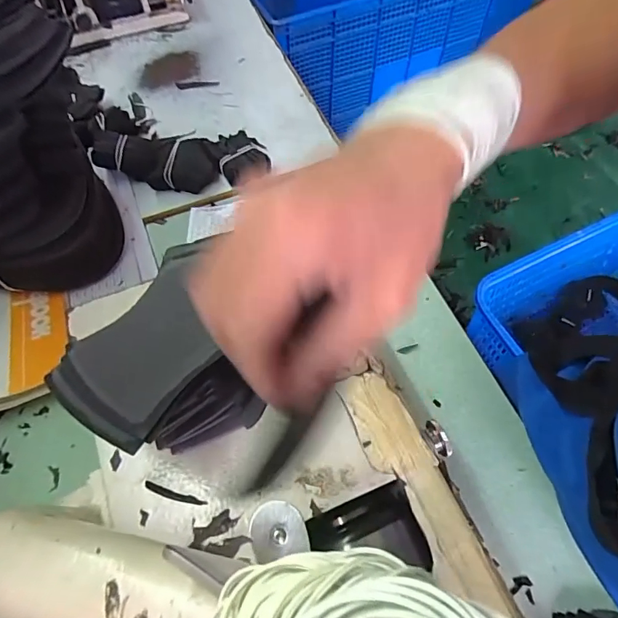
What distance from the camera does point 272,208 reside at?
0.480ft

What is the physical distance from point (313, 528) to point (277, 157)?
1.552ft

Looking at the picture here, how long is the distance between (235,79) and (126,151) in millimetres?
224

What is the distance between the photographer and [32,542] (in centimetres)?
18.5

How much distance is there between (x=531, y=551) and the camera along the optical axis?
39.0 cm

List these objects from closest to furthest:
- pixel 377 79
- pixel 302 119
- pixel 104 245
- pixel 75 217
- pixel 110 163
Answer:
pixel 75 217 → pixel 104 245 → pixel 110 163 → pixel 302 119 → pixel 377 79

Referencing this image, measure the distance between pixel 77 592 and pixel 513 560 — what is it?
14.37 inches

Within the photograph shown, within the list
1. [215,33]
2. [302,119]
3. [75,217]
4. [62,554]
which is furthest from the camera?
[215,33]

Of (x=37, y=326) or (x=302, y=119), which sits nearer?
(x=37, y=326)

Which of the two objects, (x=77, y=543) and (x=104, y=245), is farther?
(x=104, y=245)

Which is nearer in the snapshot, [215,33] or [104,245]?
[104,245]

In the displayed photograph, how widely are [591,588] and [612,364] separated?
7.69 inches

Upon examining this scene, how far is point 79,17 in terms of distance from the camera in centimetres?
68.3

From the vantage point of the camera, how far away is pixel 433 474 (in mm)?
301

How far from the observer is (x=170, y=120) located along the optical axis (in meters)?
0.646

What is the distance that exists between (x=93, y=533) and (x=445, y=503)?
0.212 m

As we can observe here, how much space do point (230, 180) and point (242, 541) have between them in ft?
1.461

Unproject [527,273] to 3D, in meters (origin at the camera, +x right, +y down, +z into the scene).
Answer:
(0.551, -0.089, 1.106)

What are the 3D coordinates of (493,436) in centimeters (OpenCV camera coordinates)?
(18.6, 12.8, 44.2)

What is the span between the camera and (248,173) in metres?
0.584

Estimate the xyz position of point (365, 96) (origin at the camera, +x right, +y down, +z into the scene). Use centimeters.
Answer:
(18.5, -68.7, 142.4)

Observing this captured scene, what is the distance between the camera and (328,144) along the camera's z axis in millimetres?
611

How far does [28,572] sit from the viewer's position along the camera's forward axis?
17.9 centimetres
